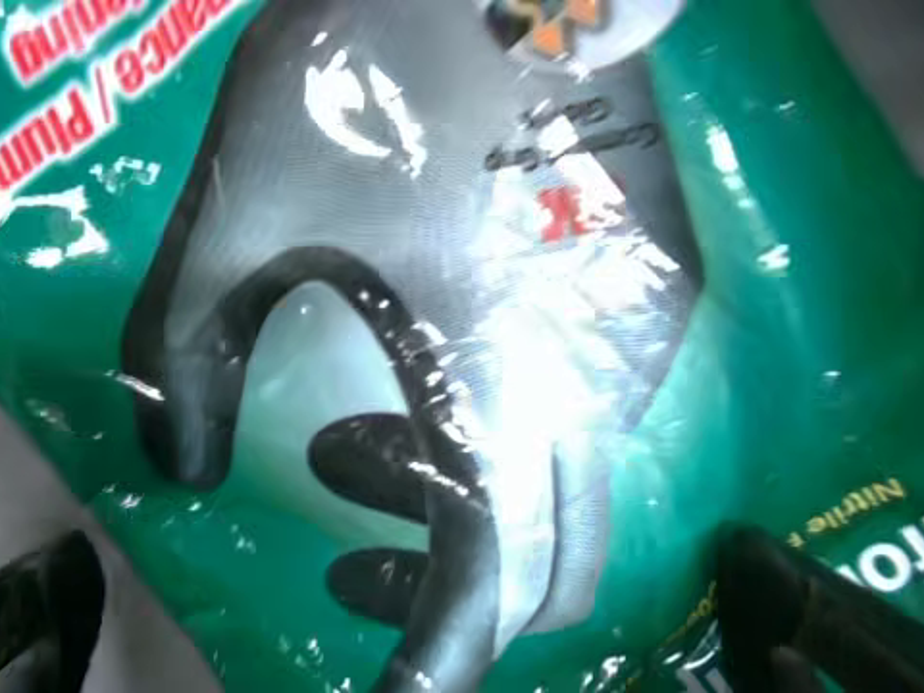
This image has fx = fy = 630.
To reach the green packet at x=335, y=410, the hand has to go left.
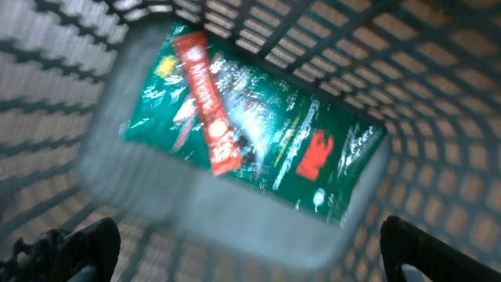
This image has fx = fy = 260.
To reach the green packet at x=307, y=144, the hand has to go right.
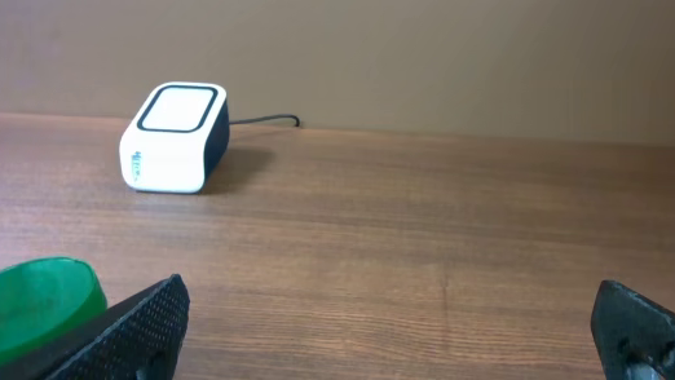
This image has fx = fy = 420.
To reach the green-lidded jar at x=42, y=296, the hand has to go left.
